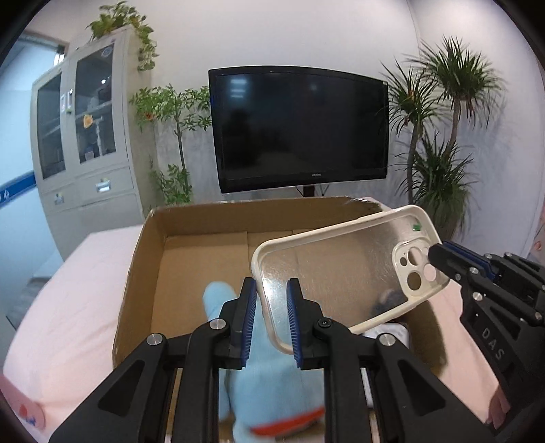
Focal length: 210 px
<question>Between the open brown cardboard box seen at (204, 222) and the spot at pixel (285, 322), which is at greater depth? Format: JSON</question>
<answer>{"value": "open brown cardboard box seen at (204, 222)"}</answer>
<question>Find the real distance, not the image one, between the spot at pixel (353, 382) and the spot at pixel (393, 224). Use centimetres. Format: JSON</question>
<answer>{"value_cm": 13.3}</answer>
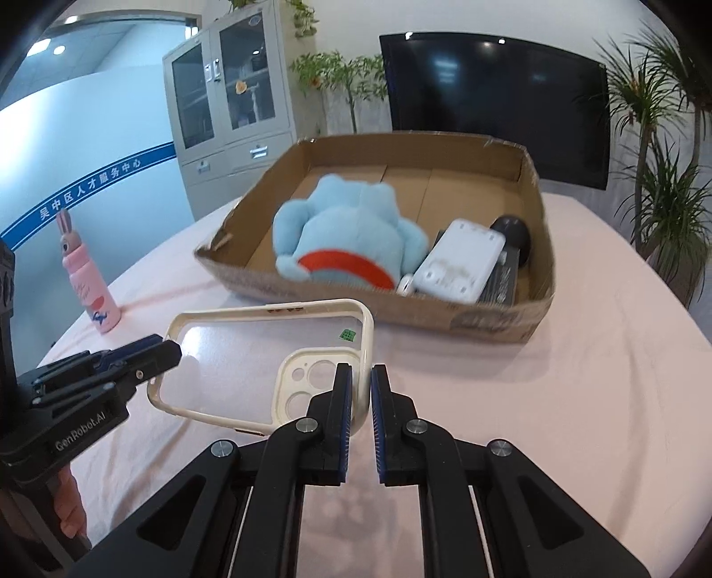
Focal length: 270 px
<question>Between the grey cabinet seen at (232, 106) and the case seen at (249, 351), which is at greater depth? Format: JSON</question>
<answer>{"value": "grey cabinet"}</answer>
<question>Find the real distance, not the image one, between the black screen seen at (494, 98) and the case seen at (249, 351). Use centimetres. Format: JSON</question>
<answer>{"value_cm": 131.4}</answer>
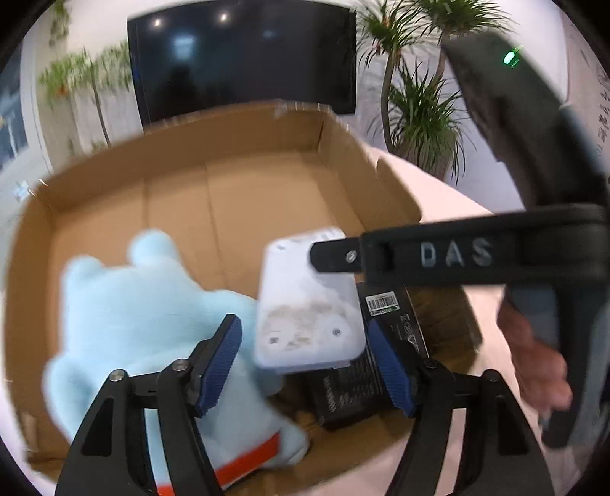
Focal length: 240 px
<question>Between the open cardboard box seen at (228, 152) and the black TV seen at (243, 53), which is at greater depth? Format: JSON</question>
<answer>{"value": "black TV"}</answer>
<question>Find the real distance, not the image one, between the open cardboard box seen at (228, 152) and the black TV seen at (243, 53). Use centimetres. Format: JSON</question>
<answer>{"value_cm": 85.1}</answer>
